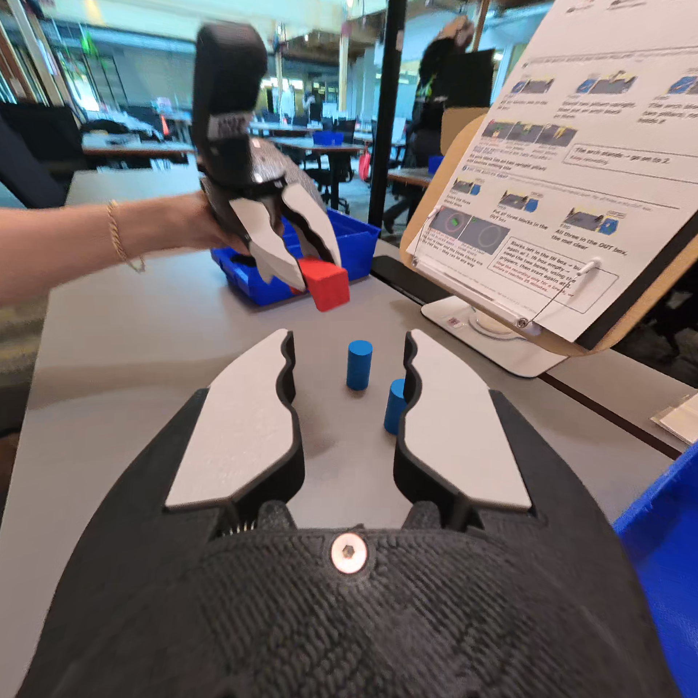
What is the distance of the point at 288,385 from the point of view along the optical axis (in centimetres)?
10.4

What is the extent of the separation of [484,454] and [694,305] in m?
2.153

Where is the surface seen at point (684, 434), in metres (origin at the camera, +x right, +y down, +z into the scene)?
(0.398, 0.102, 0.347)

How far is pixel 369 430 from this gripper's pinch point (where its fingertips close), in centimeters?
21.6

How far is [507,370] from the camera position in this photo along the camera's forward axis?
42.8 cm

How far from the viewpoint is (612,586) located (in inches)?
1.94

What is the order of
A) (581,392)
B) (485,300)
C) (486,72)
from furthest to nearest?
1. (486,72)
2. (581,392)
3. (485,300)

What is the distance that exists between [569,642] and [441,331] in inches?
19.24

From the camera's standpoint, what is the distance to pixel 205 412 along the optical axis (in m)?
0.083

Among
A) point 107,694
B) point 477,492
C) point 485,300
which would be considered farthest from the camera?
point 485,300

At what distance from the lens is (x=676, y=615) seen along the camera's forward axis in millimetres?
216

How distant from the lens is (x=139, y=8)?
4.707 meters

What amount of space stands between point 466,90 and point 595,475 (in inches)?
79.59

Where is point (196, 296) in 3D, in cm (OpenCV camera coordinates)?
(-29.2, -10.0, 55.9)

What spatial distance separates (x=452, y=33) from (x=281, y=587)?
2729 millimetres

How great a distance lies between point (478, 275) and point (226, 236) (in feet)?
1.028

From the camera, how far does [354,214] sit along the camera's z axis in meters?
3.990

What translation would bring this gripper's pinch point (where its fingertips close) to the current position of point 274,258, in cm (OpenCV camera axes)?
(-6.2, -6.7, 9.6)

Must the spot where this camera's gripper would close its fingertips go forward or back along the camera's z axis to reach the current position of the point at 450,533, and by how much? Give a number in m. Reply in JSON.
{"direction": "back", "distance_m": 0.092}

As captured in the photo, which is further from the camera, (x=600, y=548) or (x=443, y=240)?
(x=443, y=240)

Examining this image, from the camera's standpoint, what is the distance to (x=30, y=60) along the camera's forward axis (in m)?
4.182

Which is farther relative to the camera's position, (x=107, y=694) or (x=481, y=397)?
(x=481, y=397)

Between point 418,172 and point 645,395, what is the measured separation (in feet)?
7.574

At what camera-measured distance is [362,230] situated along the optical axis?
644 mm

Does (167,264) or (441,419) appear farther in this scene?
(167,264)

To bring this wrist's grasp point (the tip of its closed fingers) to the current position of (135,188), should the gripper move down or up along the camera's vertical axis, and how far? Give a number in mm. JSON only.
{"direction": "up", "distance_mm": 629}

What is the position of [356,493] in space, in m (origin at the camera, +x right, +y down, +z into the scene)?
(0.007, 0.137, 0.278)
